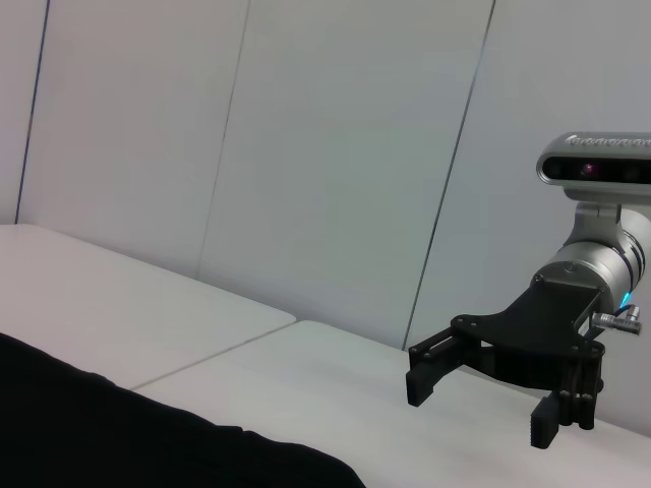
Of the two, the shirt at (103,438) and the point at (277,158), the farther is the point at (277,158).
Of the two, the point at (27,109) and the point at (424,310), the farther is the point at (27,109).
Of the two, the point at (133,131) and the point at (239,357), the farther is the point at (133,131).
